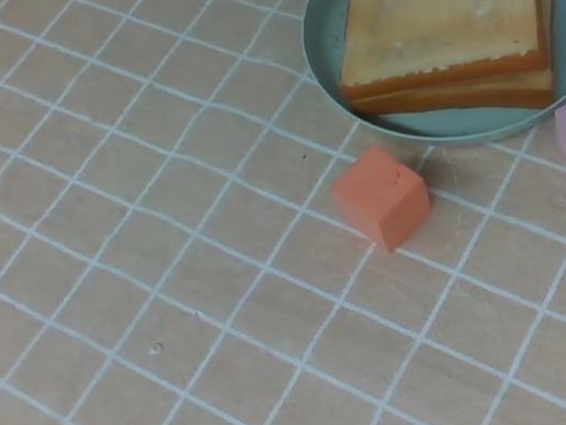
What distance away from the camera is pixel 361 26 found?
566 millimetres

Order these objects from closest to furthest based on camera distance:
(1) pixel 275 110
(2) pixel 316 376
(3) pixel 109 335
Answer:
(2) pixel 316 376
(3) pixel 109 335
(1) pixel 275 110

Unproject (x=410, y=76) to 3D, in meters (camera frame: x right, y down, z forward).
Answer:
(0.070, -0.074, 0.534)

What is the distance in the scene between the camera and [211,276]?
55.1 centimetres

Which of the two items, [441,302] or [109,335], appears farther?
[109,335]

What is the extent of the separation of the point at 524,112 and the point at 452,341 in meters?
0.140

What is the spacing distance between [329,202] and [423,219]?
5.6cm

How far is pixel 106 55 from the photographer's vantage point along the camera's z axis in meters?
0.660

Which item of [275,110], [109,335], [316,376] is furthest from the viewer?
[275,110]

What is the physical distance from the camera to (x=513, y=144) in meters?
0.542

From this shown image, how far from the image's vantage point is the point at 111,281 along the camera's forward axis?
0.567 m

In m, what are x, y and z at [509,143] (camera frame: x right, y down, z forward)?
(0.127, -0.038, 0.542)

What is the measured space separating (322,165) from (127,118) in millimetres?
137

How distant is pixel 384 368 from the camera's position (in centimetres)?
49.7

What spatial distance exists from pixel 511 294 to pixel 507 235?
34mm

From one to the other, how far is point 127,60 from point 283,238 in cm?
18.3

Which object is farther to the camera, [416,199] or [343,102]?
[343,102]

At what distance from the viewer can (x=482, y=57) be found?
51.6 centimetres

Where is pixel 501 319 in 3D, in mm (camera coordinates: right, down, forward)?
(110, 54, 493)

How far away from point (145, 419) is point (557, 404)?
208mm

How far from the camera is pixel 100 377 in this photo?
0.539 m

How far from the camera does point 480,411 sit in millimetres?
473
